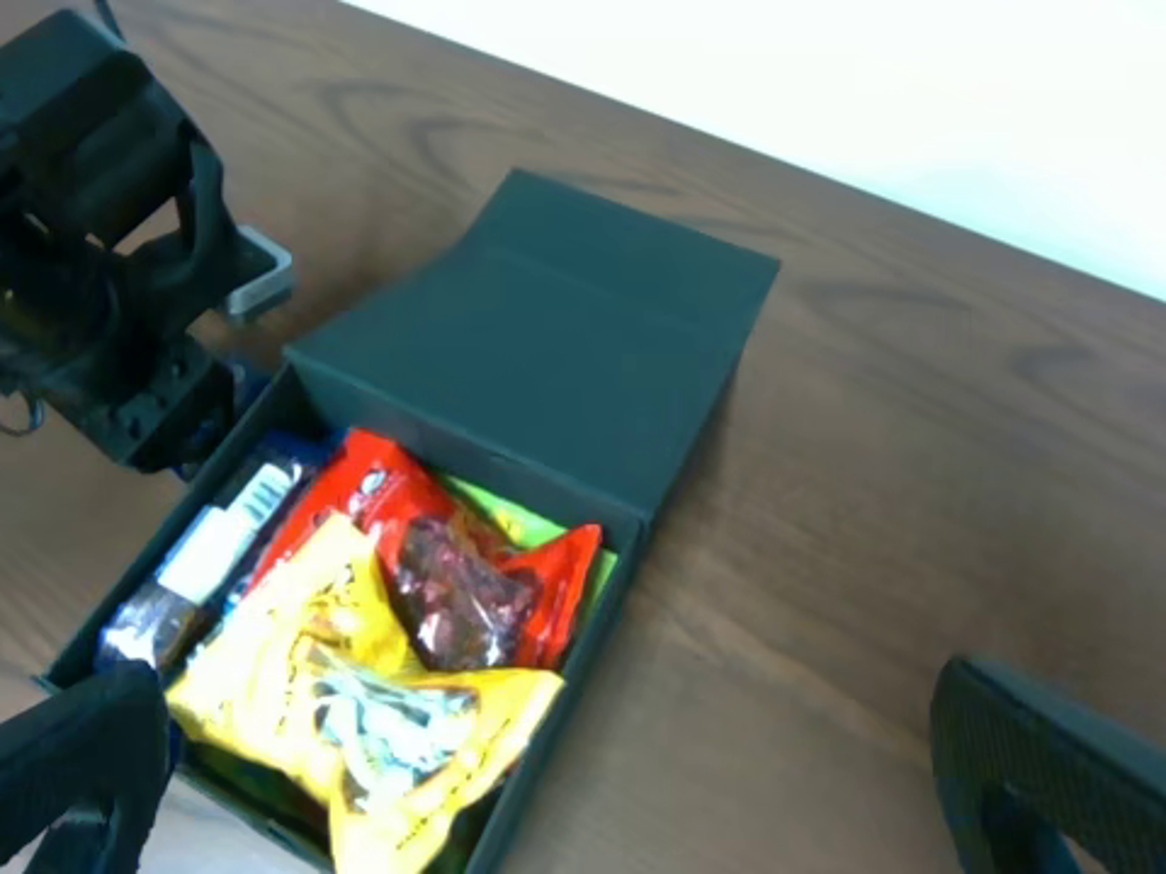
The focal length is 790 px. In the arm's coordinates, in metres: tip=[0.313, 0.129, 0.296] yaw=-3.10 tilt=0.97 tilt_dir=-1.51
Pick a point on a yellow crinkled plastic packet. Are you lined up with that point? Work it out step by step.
Yellow crinkled plastic packet: at (309, 693)
Where the gripper would land, going straight down: (560, 855)
Error right in the picture ≈ -0.102 m
Error up in the picture ≈ 0.055 m
Picture right, in the arm's axes = (cos(yaw), sin(yaw)) = (cos(-3.10), sin(-3.10)) = (-0.999, -0.042)
Picture up, in the arm's axes = (-sin(yaw), cos(yaw)) = (0.042, -0.999)
Move = error right × picture right + error up × picture up = -0.102 × (-0.999, -0.042) + 0.055 × (0.042, -0.999) = (0.104, -0.051) m
Target = tip + move = (0.313, 0.129) + (0.104, -0.051) = (0.417, 0.078) m
Length of the move = √(0.104² + (-0.051)²) = 0.116 m
Lined up (within 0.02 m)? 0.116 ≥ 0.02, so no
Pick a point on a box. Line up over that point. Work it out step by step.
Box: at (535, 362)
Where the gripper would land, going straight down: (560, 855)
Error right in the picture ≈ -0.011 m
Error up in the picture ≈ 0.239 m
Picture right, in the arm's axes = (cos(yaw), sin(yaw)) = (cos(-3.10), sin(-3.10)) = (-0.999, -0.042)
Picture up, in the arm's axes = (-sin(yaw), cos(yaw)) = (0.042, -0.999)
Move = error right × picture right + error up × picture up = -0.011 × (-0.999, -0.042) + 0.239 × (0.042, -0.999) = (0.021, -0.238) m
Target = tip + move = (0.313, 0.129) + (0.021, -0.238) = (0.334, -0.109) m
Length of the move = √(0.021² + (-0.238)²) = 0.239 m
Lined up before moving (within 0.02 m)? 0.239 ≥ 0.02, so no
